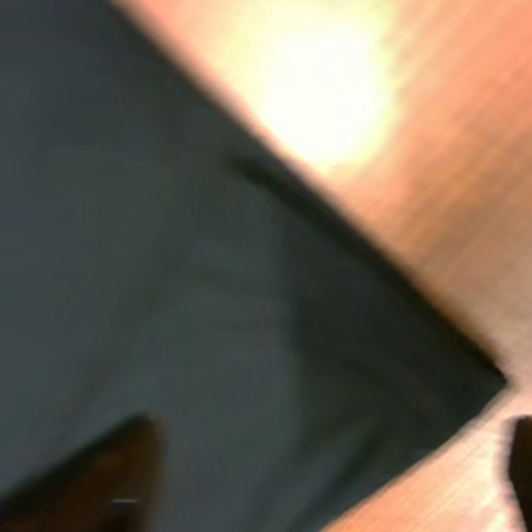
distance gripper fingertips→the black fabric @ (116, 272), in mm? Roughly is fine.
Answer:
It's 142mm.
